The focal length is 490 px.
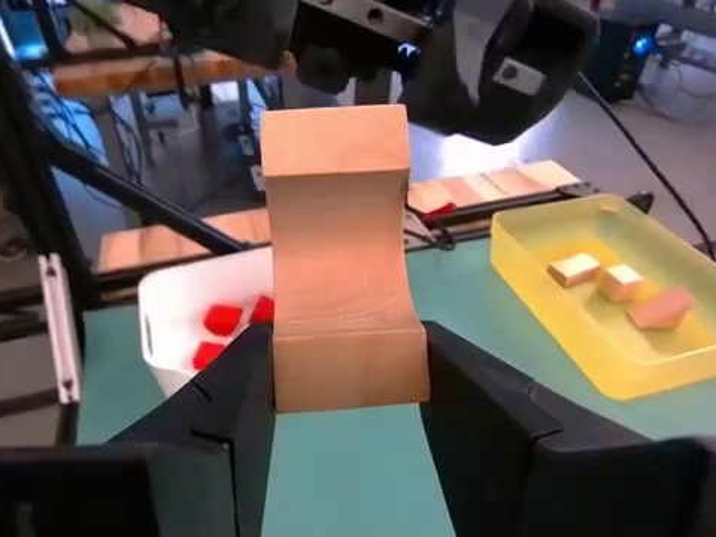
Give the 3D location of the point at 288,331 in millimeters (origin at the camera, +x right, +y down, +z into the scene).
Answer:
(-14, 13, 97)

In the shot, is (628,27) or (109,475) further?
(628,27)

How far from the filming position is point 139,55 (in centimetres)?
137.0

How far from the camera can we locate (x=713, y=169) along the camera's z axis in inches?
106.76

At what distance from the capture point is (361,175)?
0.102m

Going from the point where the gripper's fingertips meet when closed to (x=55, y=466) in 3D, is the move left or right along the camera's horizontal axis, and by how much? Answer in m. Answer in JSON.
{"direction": "left", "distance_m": 0.021}

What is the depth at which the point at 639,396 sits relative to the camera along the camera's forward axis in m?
0.501

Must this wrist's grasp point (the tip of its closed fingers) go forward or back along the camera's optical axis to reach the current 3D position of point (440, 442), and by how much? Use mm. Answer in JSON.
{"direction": "back", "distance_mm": 19}

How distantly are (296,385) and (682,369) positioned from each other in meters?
0.503

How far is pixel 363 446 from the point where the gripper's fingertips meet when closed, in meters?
0.366

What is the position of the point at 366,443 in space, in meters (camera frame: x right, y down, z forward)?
(0.006, 0.160, 0.448)

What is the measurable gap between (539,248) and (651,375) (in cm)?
24.0

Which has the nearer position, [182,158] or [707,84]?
[182,158]

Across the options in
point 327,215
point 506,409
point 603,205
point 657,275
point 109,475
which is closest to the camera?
point 109,475

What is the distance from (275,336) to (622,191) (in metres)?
2.800

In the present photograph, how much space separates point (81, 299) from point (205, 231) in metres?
0.162

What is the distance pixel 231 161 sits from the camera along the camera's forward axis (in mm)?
2400

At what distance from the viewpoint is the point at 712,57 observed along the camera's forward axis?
3.223 meters

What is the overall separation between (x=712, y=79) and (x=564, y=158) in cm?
140.6

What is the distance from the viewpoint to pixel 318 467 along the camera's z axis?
0.427 meters

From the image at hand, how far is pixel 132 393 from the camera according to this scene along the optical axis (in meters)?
0.475

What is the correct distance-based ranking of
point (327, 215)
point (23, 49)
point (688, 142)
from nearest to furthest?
point (327, 215) → point (23, 49) → point (688, 142)

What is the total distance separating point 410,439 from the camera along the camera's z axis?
1.490 feet

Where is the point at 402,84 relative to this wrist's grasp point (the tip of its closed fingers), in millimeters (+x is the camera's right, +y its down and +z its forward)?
(18, -95, 95)

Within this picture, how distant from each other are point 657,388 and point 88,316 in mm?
610

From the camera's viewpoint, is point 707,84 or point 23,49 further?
point 707,84

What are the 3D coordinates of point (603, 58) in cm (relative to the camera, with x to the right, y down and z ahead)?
(157.9, -136.1, 328.3)
